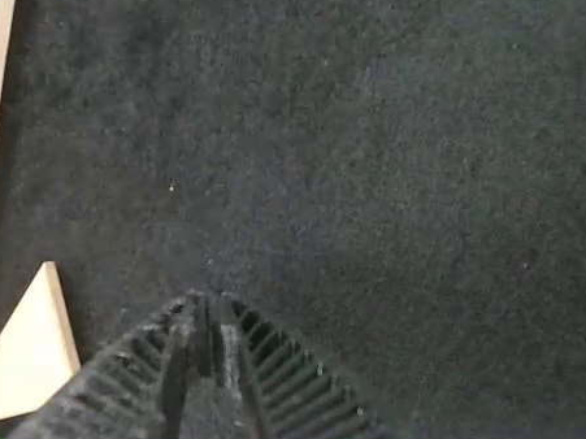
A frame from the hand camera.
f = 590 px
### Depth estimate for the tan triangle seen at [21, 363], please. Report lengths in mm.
153

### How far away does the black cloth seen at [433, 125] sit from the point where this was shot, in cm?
17.0

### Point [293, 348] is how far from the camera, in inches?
4.5

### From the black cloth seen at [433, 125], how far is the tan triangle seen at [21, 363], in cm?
13.0

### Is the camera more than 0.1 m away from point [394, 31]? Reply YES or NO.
YES

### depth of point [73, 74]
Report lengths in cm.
16.3

